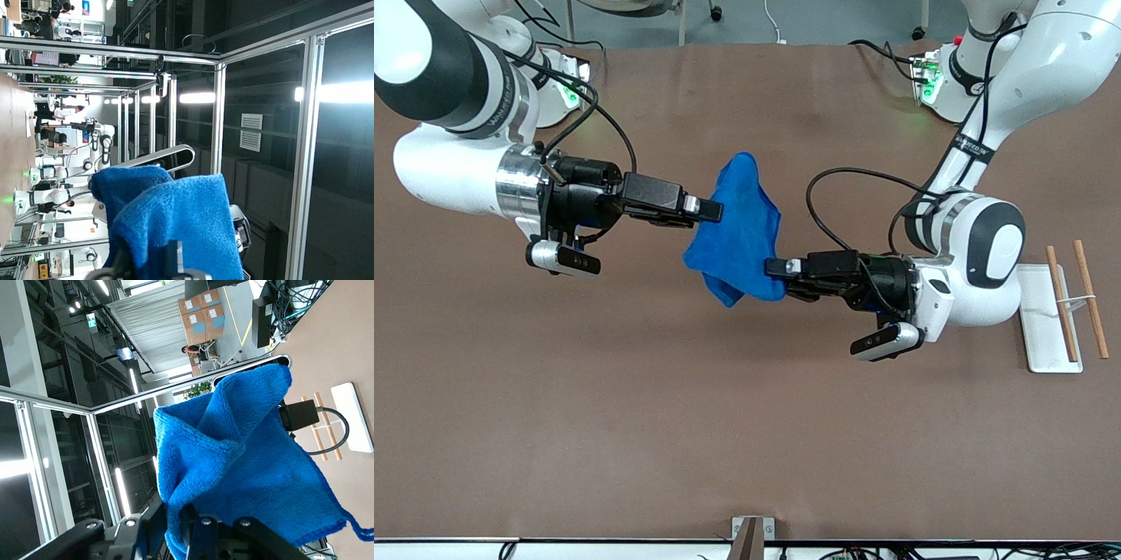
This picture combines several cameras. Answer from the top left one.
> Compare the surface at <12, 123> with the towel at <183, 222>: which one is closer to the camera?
The towel at <183, 222> sits closer.
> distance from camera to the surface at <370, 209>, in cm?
Looks like 232.7 cm.
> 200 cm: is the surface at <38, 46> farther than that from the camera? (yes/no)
no
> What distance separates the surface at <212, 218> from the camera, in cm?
I'd estimate 16.9 cm.
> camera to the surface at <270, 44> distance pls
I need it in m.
Close to 1.066 m.
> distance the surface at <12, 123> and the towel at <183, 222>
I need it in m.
They're about 2.561 m apart.
